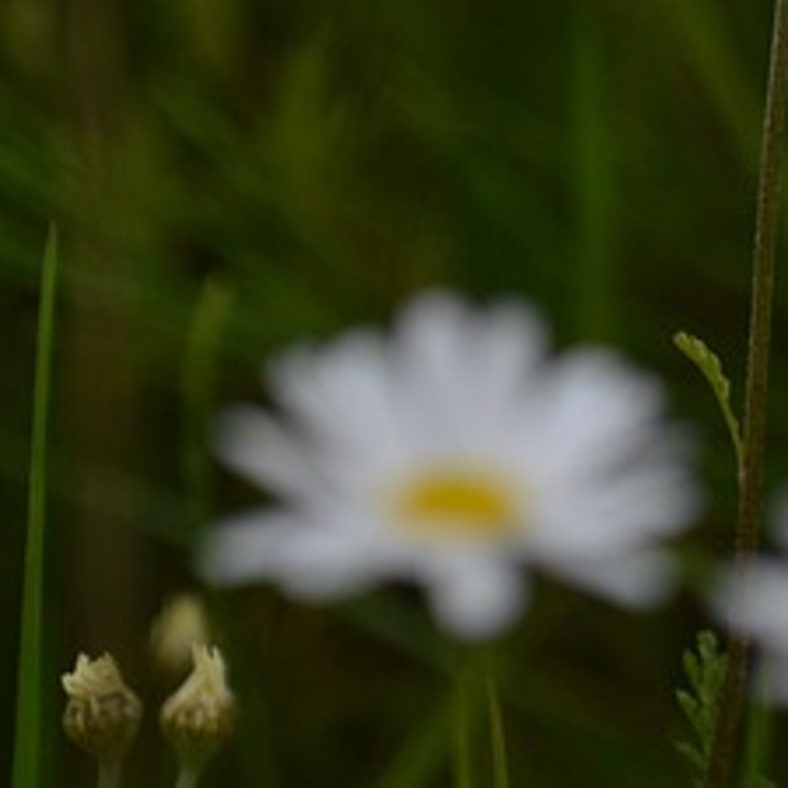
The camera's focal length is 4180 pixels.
Operator: Camera-to-white daisy flower near [457, 467] range?
Robot: 35.7 cm
Operator: Quick check: width of the white daisy flower near [457, 467]?
Robot: 4.0 cm
